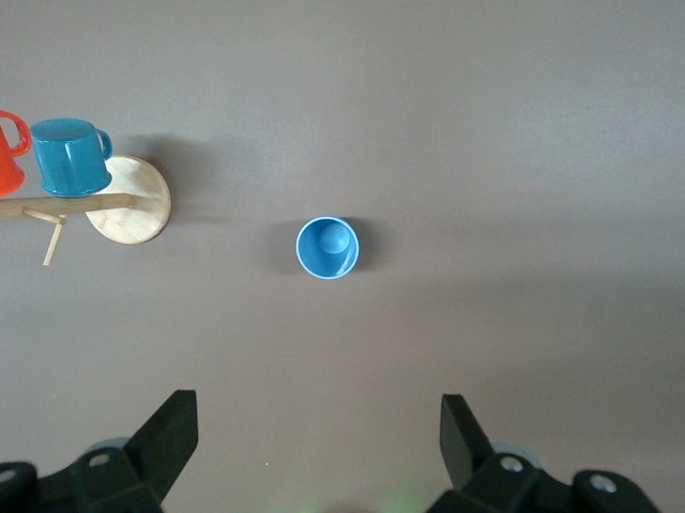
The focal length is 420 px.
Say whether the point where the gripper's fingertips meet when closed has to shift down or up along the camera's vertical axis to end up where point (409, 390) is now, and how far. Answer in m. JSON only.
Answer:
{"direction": "down", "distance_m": 0.145}

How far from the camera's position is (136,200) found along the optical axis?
0.611 meters

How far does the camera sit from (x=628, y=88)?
56.1cm

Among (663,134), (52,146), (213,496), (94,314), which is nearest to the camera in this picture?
(52,146)

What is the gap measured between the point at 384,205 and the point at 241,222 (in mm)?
215

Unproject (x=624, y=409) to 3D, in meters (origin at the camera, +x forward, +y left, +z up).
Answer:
(0.650, -0.440, -0.236)

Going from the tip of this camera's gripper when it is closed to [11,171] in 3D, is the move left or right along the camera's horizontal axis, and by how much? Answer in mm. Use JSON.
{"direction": "left", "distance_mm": 297}

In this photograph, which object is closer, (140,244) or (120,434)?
(140,244)

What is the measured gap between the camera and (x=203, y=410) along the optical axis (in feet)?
2.248

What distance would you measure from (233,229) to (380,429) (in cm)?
39.7

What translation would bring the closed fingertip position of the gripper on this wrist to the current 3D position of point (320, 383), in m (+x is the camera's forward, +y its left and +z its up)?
(0.501, 0.030, -0.134)

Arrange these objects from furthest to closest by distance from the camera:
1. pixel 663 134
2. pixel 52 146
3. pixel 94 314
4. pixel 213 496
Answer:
pixel 213 496
pixel 94 314
pixel 663 134
pixel 52 146

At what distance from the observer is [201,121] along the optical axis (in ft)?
1.956

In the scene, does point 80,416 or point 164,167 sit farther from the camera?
point 80,416

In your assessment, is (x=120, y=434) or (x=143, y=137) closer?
(x=143, y=137)

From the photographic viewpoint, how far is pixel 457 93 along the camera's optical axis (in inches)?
22.54

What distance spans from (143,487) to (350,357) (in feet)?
1.878

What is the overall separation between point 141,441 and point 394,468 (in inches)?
25.94

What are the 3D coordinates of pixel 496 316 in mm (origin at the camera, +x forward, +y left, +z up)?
(631, -229, -85)

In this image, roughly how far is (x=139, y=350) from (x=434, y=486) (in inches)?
21.18

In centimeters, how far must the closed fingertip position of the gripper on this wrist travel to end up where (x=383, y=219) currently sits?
46.8

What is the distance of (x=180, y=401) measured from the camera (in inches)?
5.55

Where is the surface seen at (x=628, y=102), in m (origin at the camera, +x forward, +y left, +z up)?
(0.564, -0.388, 0.219)

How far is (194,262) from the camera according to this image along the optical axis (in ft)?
2.092

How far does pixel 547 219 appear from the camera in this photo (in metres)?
0.600

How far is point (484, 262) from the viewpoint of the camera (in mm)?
616

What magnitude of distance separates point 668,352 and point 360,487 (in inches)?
21.03
